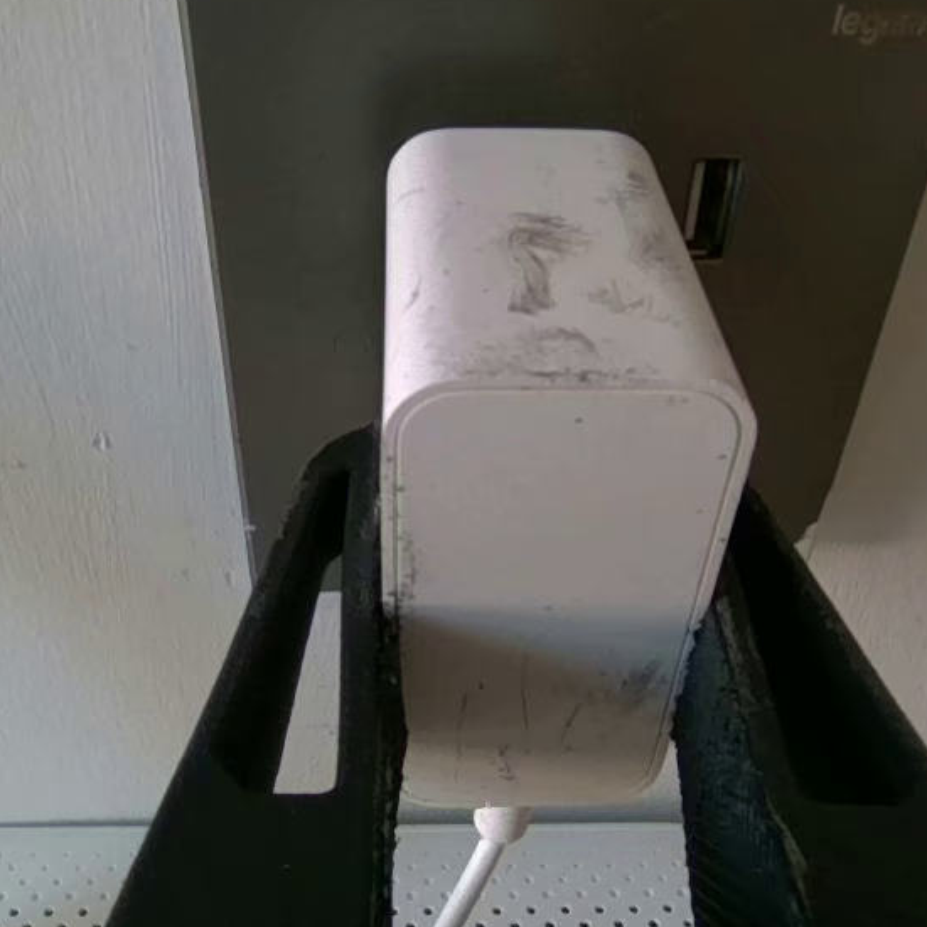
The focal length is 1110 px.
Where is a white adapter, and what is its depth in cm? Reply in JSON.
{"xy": [565, 405], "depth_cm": 8.7}
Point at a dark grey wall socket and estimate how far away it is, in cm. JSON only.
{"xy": [767, 59], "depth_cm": 12.3}
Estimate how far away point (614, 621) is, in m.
0.101
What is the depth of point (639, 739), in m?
0.112
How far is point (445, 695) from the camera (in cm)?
10.8
